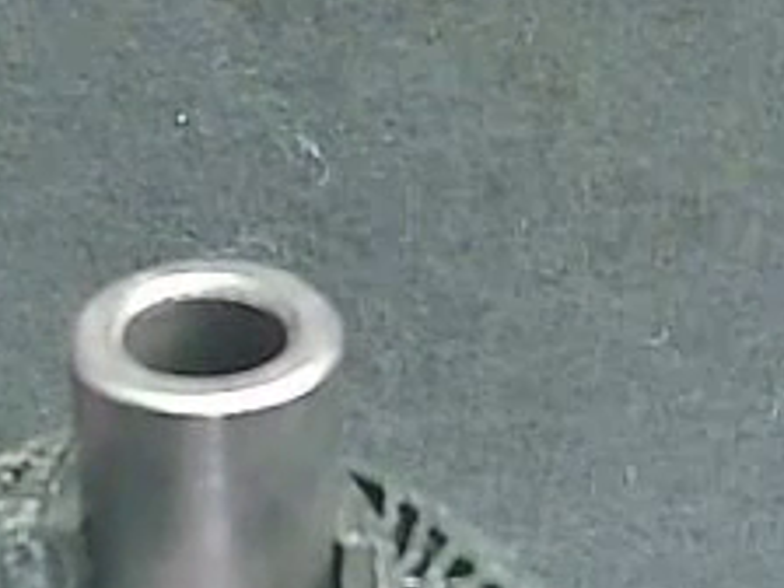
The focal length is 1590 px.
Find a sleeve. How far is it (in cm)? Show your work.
Position in the image: (201, 484)
Opposite edges: (85, 528), (337, 528)
Size in the image = 337 - 85 = 252 px
Actual size ≈ 1.9 cm
Distance from the camera = focal length × actual size / size in the image = 1590 × 1.9 / 252 = 12.0 cm
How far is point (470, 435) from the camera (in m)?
0.263
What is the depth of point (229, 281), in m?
0.123
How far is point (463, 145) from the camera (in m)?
0.262
